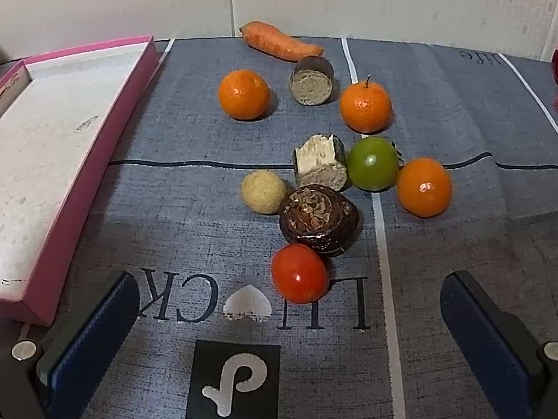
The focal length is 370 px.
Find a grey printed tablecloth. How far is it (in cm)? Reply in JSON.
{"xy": [515, 244], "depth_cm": 19.2}
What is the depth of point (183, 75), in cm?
34.2
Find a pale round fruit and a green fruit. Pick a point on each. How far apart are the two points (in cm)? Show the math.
Pale round fruit: pixel (263, 191), depth ≈ 20.8 cm
Green fruit: pixel (372, 163), depth ≈ 21.4 cm
Offset in the image plane ≈ 6.6 cm
Depth offset = 21.4 - 20.8 = 0.6 cm
Distance = sqrt(offset in the image plane^2 + depth offset^2) = sqrt(6.6^2 + 0.6^2) = 6.6 cm
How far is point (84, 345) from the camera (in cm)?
6.8
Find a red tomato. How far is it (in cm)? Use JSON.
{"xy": [298, 273], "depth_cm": 16.7}
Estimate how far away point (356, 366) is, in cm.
15.2
